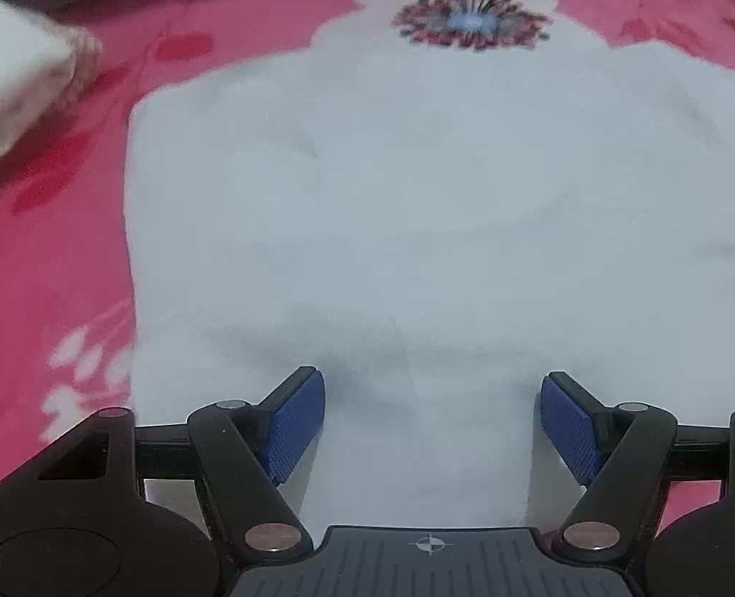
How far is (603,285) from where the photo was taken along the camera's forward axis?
207mm

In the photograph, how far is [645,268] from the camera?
0.213 metres

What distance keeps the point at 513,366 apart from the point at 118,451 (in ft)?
0.448

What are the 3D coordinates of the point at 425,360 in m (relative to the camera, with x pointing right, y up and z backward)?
(0.019, -0.021, -0.185)

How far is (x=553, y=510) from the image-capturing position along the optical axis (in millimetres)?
150

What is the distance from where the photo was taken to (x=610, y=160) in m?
0.265

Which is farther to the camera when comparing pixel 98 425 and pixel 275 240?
pixel 275 240

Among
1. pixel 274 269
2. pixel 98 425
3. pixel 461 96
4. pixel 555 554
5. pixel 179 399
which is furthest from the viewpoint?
pixel 461 96

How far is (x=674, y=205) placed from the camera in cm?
24.1

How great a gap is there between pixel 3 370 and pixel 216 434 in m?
0.153

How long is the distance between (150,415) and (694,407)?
0.186 m

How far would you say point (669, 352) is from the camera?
7.22 inches

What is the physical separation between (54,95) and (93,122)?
33 millimetres

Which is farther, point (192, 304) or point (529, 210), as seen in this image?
point (529, 210)

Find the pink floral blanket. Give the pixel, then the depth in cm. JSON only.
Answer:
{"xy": [35, 285], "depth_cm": 21.3}

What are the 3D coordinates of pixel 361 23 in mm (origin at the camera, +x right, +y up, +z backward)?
(-10, 221, -399)

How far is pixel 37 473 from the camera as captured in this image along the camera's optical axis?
0.244 feet

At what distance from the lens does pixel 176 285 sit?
0.204 m
